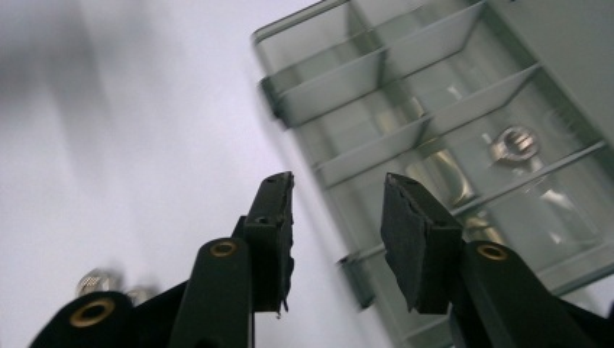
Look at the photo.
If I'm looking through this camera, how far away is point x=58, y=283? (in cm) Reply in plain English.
Depth: 21.2 cm.
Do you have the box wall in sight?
Yes.
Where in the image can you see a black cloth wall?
I can't tell, because I don't see any black cloth wall.
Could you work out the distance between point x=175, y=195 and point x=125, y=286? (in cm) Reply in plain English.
Roughly 6.6 cm in a straight line.
